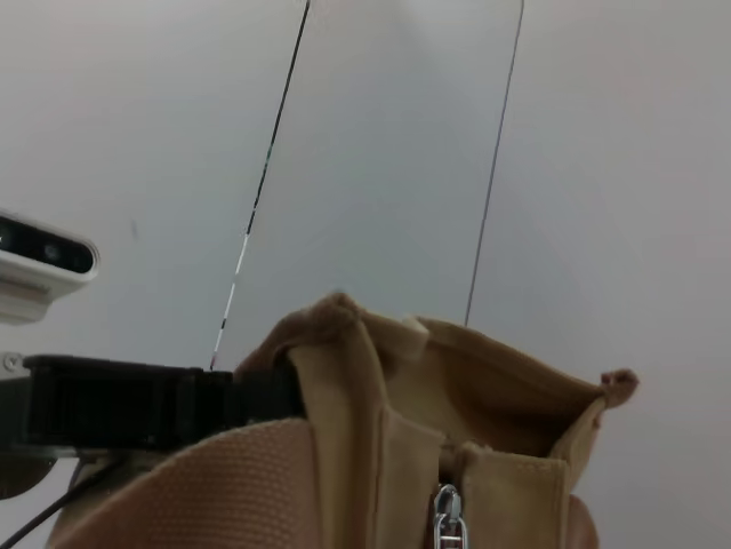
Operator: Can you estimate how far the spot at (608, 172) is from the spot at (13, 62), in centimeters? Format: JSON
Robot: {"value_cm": 61.0}
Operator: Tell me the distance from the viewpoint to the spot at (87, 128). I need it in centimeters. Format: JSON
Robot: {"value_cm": 78.1}
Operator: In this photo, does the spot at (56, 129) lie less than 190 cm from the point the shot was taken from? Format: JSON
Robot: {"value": true}
